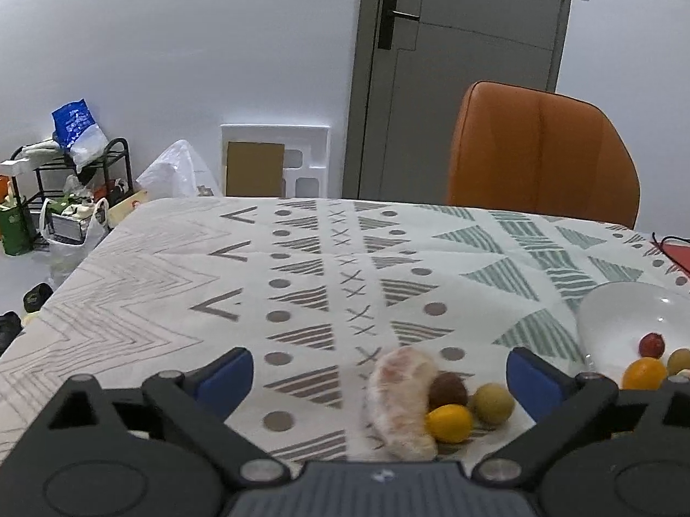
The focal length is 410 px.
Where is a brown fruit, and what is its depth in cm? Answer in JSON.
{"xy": [448, 388], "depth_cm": 24.3}
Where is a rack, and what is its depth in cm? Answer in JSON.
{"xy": [69, 175], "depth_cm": 142.7}
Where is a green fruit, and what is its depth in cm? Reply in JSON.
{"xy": [491, 403], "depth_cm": 23.6}
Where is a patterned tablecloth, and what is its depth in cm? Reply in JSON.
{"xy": [305, 284], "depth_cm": 34.5}
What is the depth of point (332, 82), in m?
1.542
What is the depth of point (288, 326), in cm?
29.5
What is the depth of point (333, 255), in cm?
39.6
